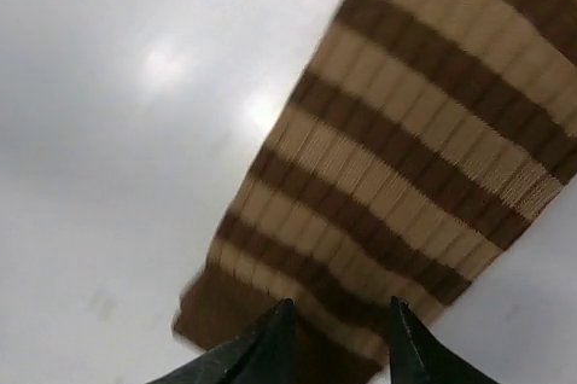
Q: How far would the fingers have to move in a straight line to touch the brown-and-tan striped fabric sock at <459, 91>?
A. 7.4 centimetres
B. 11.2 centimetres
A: A.
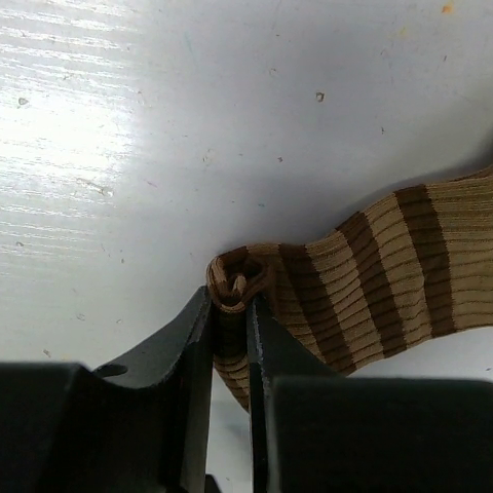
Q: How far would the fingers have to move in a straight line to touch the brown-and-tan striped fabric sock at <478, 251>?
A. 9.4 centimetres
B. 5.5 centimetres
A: A.
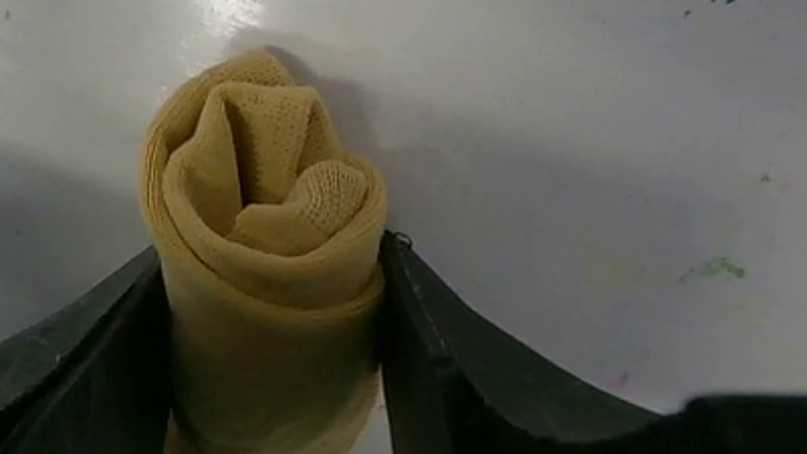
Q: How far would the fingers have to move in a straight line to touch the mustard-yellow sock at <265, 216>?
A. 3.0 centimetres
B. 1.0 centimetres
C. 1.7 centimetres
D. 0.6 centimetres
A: A.
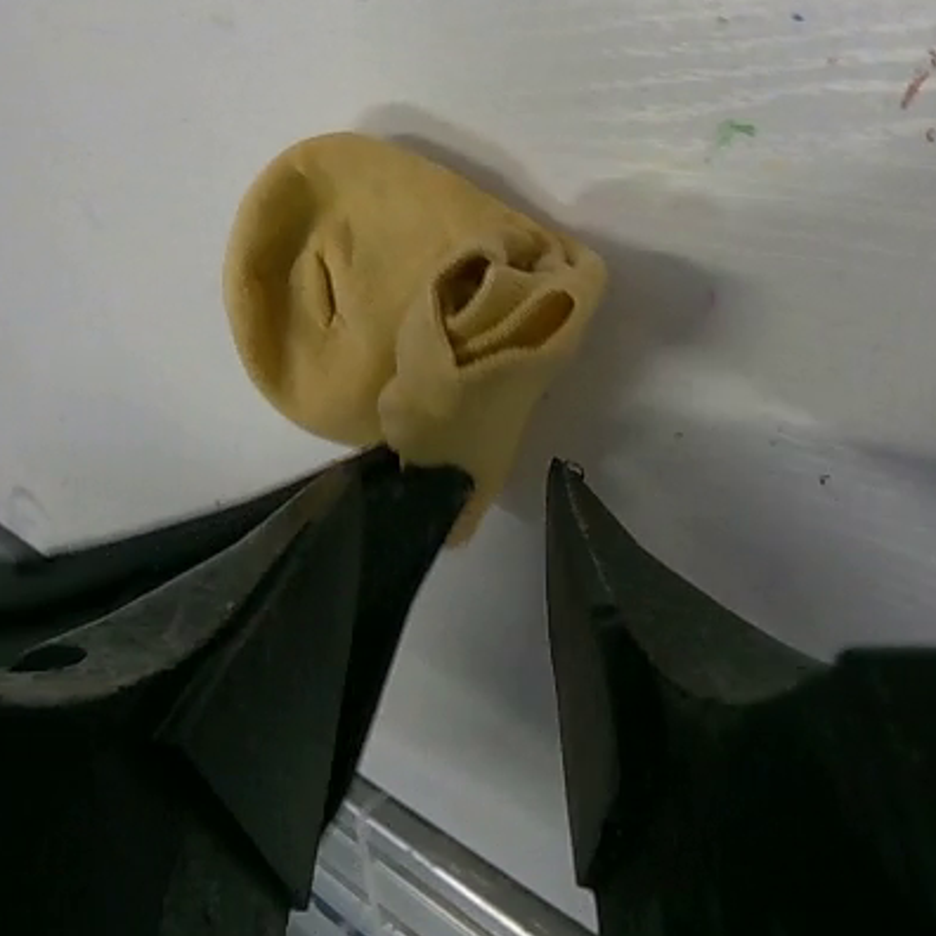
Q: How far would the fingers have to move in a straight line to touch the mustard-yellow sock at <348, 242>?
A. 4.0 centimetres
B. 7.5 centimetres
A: B.
